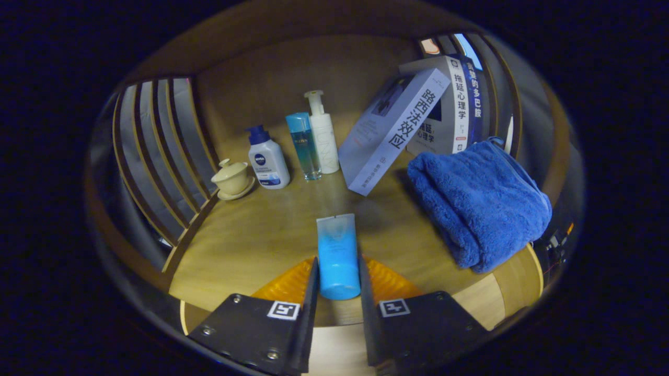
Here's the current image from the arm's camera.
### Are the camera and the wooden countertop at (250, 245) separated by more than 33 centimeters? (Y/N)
N

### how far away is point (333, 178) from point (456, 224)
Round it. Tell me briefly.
The estimated distance from point (333, 178) to point (456, 224) is 23 centimeters.

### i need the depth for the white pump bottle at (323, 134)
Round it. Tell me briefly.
In camera coordinates, the white pump bottle at (323, 134) has a depth of 29 centimeters.

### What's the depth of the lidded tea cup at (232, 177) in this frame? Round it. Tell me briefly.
The camera sees the lidded tea cup at (232, 177) at a depth of 27 centimeters.

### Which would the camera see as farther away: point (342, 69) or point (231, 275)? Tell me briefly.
Of point (342, 69) and point (231, 275), the one farther from the camera is point (342, 69).

